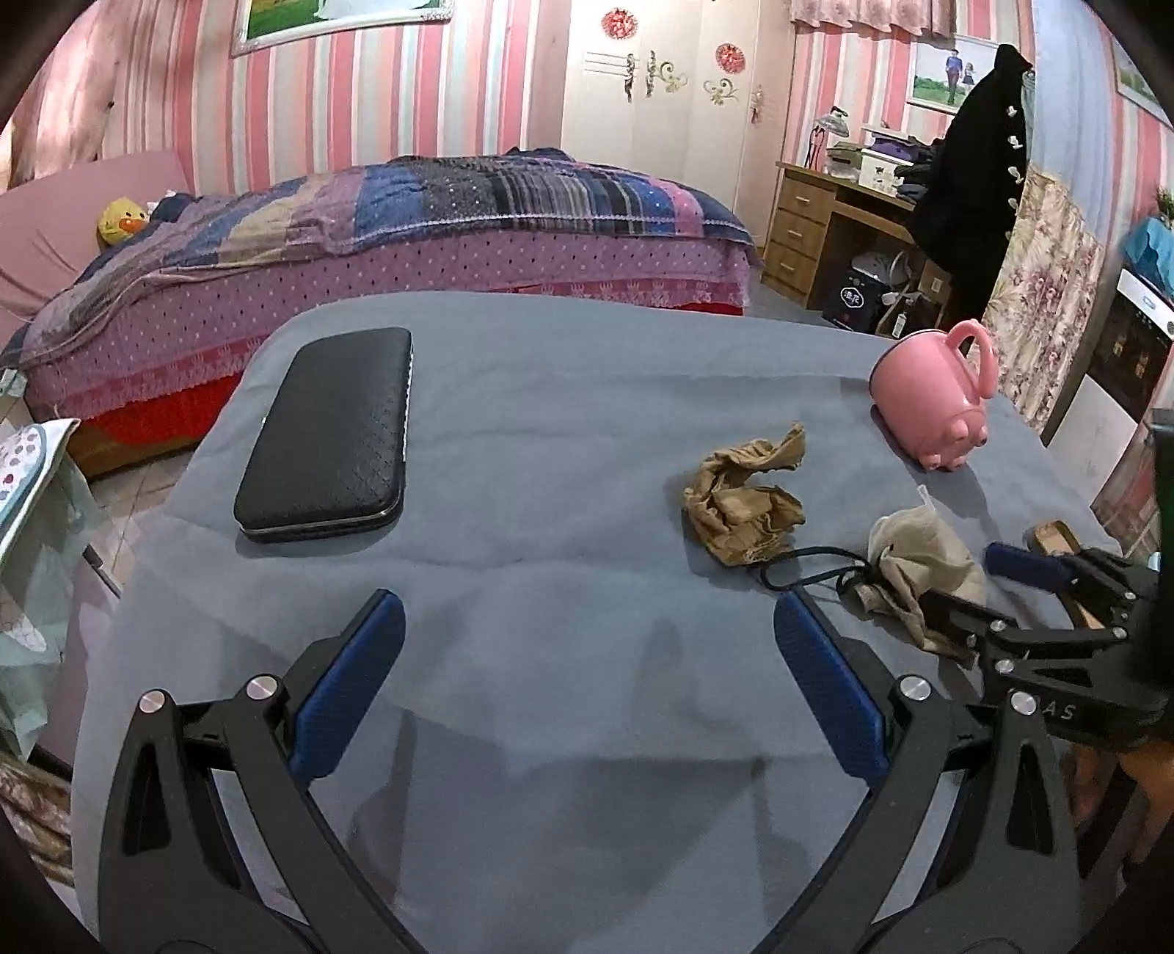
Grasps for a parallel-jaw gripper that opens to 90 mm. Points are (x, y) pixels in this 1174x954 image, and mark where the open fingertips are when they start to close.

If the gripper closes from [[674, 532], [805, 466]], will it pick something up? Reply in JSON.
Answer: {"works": true}

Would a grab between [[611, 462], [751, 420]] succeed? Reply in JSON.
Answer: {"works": false, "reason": "misses"}

